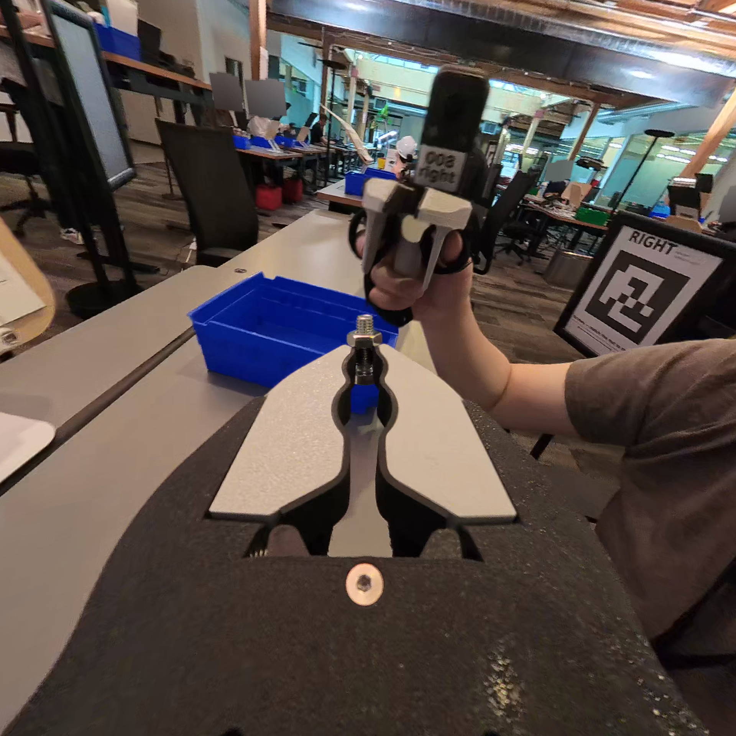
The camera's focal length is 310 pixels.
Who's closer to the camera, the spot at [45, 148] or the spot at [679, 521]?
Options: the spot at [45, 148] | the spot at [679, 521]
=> the spot at [679, 521]
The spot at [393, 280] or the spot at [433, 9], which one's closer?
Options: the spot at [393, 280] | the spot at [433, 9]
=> the spot at [393, 280]
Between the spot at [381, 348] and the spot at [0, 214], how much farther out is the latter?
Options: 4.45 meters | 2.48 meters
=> 2.48 meters
